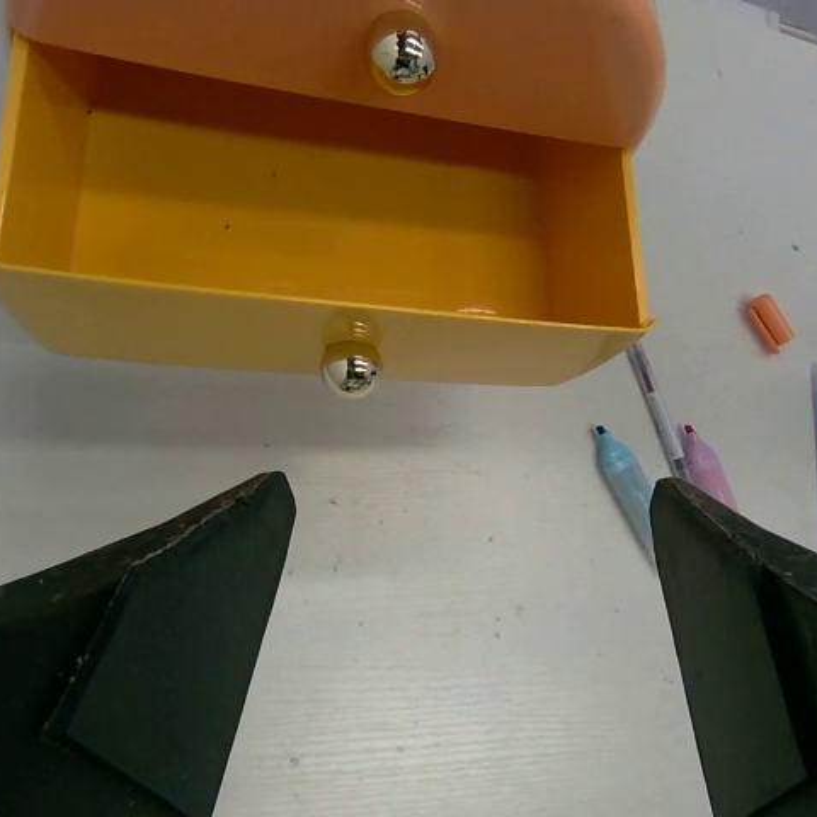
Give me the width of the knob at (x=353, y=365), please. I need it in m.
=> 0.021 m
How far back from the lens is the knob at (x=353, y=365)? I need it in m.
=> 0.243 m
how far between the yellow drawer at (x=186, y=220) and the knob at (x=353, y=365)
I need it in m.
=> 0.103 m
